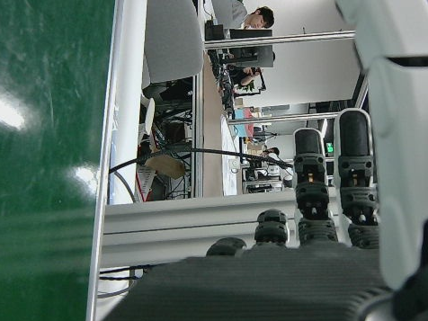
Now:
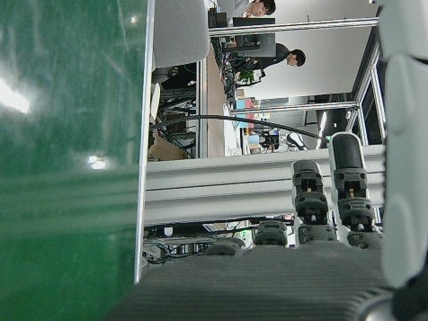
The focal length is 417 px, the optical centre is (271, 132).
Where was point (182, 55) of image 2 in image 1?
[176, 70]
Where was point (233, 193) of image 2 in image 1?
[202, 235]
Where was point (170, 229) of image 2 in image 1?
[141, 269]
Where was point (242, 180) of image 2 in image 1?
[211, 221]
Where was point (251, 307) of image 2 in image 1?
on the gripper
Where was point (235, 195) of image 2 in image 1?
[204, 236]
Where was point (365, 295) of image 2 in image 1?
on the gripper
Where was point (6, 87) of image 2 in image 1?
out of view
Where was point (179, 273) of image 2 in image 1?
on the gripper
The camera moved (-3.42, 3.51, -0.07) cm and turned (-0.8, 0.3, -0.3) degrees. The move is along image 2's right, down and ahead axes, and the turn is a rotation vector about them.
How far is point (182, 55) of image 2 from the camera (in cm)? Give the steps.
Match in image 1: (176, 70)
Lens distortion: small
Without the rotation = (176, 70) rotated by (0.8, -0.3, 0.3) degrees = (174, 63)
Disparity in x = 174 − 182 = -8 px, too small to triangulate
Depth ≈ 183.1 cm
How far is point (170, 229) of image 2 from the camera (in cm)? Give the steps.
Match in image 1: (141, 269)
Lens distortion: small
Without the rotation = (141, 269) rotated by (0.8, -0.3, 0.3) degrees = (138, 262)
Disparity in y = 262 − 229 = 33 px
Pixels from centre = 262 − 132 = 130 px
Depth = (focal length × move down − pixels from centre × move ahead) / disparity = (417 × 3.51 − 130 × (-0.07)) / 33 = (1463.67 − (-9.1)) / 33 = 1472.77 / 33 = 44.6 cm
